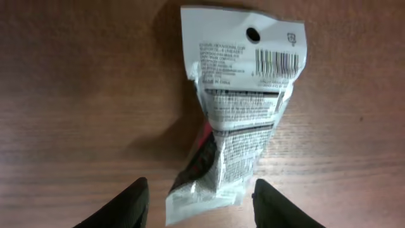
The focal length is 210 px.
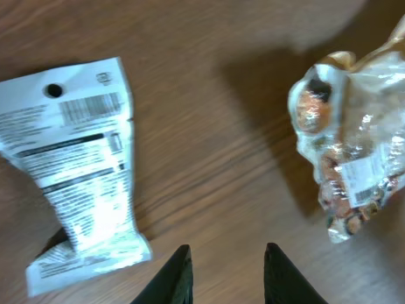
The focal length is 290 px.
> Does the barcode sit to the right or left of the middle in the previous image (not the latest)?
Right
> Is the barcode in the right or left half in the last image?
Left
